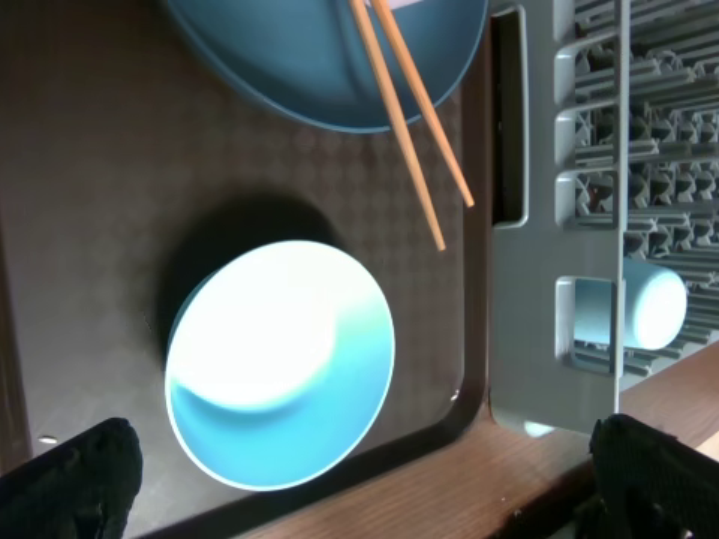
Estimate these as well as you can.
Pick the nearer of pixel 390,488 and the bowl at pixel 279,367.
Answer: the bowl at pixel 279,367
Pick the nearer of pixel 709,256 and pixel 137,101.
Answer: pixel 137,101
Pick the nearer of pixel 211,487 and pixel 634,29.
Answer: pixel 211,487
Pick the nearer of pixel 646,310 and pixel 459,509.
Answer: pixel 646,310
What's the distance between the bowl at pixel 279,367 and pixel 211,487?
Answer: about 73 millimeters
